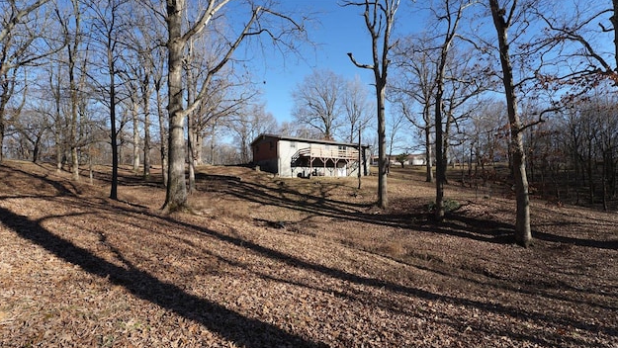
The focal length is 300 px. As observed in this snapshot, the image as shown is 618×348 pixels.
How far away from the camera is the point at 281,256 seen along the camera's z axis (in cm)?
687

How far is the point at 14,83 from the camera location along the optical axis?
16.3 meters

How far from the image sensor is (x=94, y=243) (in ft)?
19.5

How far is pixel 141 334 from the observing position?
337cm

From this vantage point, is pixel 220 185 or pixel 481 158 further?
pixel 220 185

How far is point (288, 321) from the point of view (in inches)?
157

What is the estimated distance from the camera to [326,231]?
11.4 metres

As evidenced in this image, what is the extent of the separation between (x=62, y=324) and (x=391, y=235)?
9886 mm

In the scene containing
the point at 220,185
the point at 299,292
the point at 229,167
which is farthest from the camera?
the point at 229,167

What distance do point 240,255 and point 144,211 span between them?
4.85m

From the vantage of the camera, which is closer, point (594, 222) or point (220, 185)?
point (594, 222)

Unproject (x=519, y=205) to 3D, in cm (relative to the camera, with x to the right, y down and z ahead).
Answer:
(688, 102, 990)

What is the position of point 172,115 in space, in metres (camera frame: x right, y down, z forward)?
(-4.25, -1.83, 9.36)

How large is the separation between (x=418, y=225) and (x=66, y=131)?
22759 millimetres

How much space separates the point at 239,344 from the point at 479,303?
4332 mm

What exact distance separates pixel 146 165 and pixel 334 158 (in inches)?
721

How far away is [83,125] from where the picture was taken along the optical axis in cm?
1766

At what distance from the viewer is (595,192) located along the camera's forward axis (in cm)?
2507

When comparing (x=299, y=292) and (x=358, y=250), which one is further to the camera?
(x=358, y=250)

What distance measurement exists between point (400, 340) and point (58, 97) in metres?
22.6

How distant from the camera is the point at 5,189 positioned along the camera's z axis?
13.2 metres

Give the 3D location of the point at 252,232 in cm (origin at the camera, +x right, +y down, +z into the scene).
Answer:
(-162, 169, 865)

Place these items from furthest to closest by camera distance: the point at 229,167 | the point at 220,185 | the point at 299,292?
1. the point at 229,167
2. the point at 220,185
3. the point at 299,292
